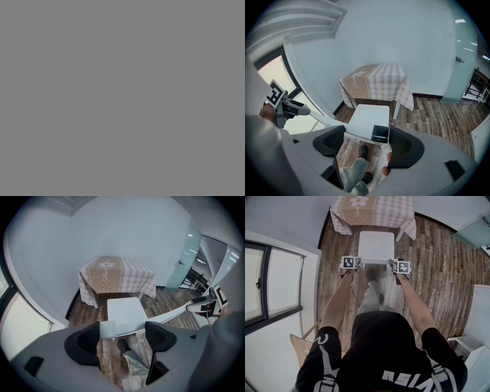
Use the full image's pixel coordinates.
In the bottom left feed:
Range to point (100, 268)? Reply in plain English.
Point (100, 268) has a depth from the camera of 485 millimetres.
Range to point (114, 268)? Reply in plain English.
Point (114, 268) has a depth from the camera of 508 millimetres.
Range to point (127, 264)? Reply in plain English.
Point (127, 264) has a depth from the camera of 633 millimetres.
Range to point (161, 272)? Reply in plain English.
Point (161, 272) has a depth from the camera of 1343 millimetres.
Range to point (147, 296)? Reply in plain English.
Point (147, 296) has a depth from the camera of 1409 millimetres.
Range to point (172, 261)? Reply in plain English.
Point (172, 261) has a depth from the camera of 1138 millimetres.
